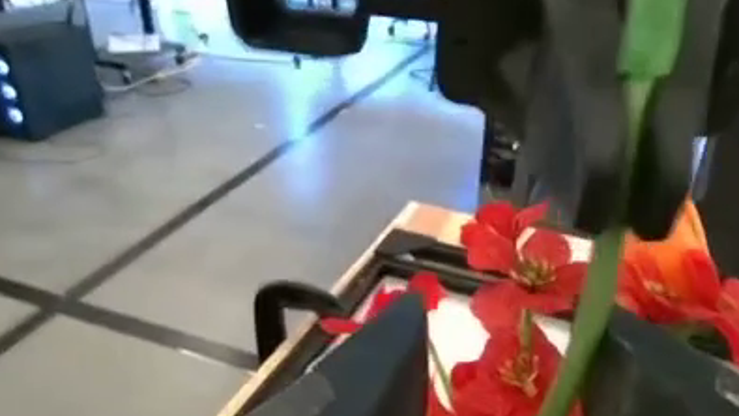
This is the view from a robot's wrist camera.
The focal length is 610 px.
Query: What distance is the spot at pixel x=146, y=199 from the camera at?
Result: 257.2 centimetres.
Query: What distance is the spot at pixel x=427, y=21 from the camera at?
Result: 15.8 centimetres.
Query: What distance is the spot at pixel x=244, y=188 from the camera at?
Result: 267.5 centimetres.
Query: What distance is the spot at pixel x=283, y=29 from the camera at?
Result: 16.5 centimetres.
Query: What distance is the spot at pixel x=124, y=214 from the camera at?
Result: 246.3 centimetres.
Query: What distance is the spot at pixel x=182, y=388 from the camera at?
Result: 167.1 centimetres.
